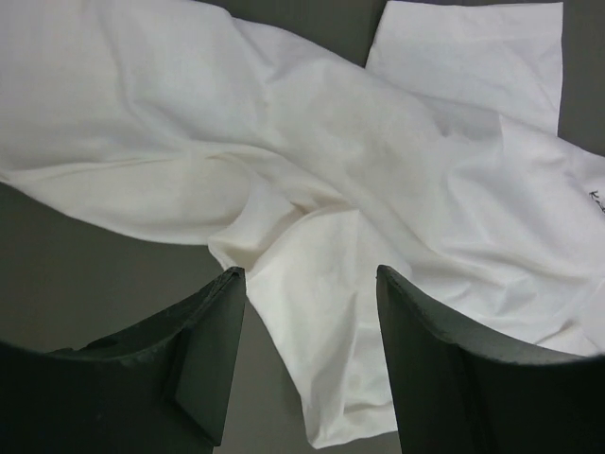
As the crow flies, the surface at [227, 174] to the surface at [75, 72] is 11 cm.
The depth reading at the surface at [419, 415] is 9 cm.
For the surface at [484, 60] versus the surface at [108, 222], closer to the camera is the surface at [108, 222].
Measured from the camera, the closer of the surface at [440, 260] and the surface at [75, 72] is the surface at [75, 72].
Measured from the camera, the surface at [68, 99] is 23 cm away.
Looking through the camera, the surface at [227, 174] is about 26 cm away.
